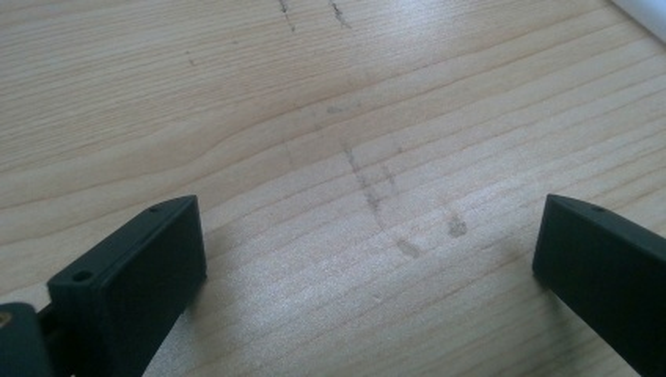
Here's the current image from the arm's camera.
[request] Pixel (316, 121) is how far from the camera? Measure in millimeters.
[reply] roughly 123 mm
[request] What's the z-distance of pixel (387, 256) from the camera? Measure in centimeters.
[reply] roughly 10.2 cm
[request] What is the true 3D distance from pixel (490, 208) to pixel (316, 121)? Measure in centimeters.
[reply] roughly 6.6 cm
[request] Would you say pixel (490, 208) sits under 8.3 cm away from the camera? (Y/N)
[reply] N
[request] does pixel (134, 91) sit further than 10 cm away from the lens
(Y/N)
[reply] Y
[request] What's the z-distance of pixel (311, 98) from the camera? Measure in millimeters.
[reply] roughly 127 mm
